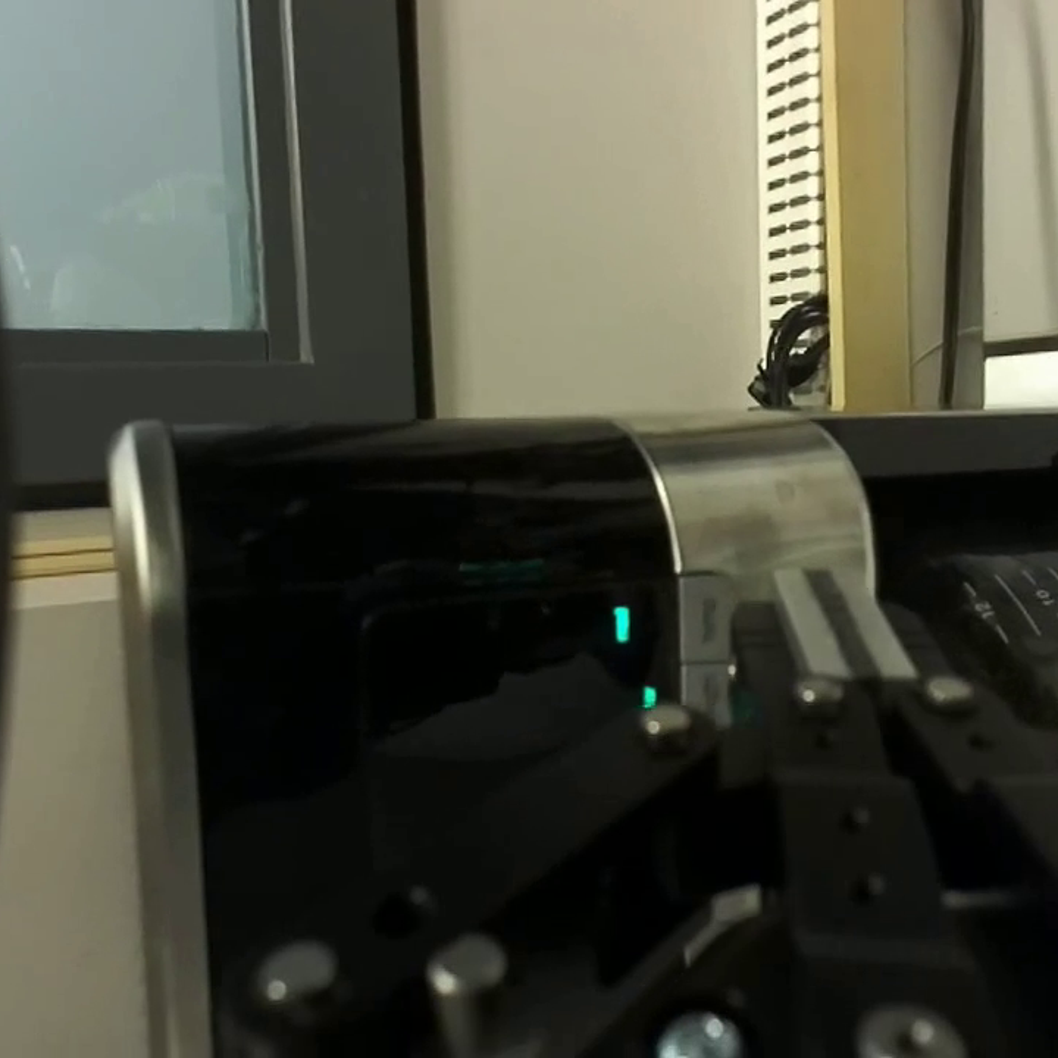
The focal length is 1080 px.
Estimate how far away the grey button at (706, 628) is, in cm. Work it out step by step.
True size ~ 1.6 cm
Opposite edges: (706, 575), (706, 661)
Size in pixels = 661 - 575 = 86 px
Distance from the camera = focal length * true size / size in pixels = 1080 * 1.6 / 86 = 20.1 cm
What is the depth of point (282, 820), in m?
0.168
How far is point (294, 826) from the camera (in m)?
0.169
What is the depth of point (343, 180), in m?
0.530
